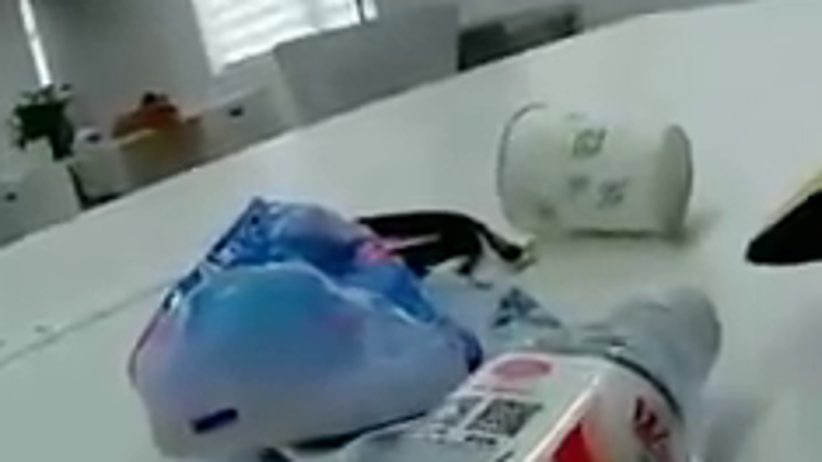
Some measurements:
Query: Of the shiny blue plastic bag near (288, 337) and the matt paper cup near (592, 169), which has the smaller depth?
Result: The shiny blue plastic bag is in front.
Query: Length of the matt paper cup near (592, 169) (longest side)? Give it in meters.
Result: My estimate is 0.098 m.
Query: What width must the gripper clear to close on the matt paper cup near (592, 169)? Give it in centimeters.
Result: Something like 5.9 cm.
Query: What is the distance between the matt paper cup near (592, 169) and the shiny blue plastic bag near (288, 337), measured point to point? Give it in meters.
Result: I'd say 0.194 m.
